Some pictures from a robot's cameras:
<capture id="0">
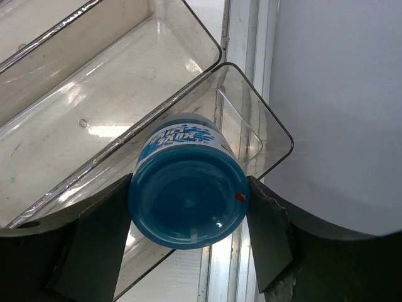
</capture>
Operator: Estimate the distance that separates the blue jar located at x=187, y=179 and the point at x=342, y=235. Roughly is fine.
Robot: Roughly 7 centimeters
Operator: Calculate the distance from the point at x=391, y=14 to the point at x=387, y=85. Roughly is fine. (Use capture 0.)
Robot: Roughly 4 centimeters
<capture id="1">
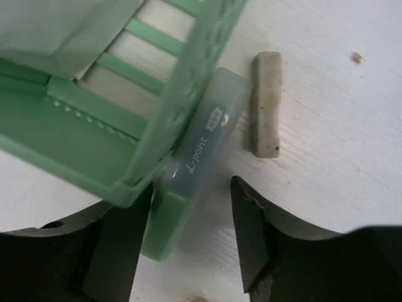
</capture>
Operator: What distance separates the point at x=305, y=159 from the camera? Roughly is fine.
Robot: Roughly 15 centimeters
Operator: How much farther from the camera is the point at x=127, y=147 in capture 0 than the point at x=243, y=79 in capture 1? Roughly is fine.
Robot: 8 centimeters
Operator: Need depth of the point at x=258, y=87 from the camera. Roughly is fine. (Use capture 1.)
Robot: Roughly 13 centimeters
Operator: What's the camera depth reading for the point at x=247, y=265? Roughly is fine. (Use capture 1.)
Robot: Roughly 10 centimeters
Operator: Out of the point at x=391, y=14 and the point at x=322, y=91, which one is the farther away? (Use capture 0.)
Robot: The point at x=322, y=91
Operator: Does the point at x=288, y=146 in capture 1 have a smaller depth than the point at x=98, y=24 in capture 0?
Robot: Yep
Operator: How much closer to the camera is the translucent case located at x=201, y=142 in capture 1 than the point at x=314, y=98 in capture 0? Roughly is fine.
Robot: 6 centimeters
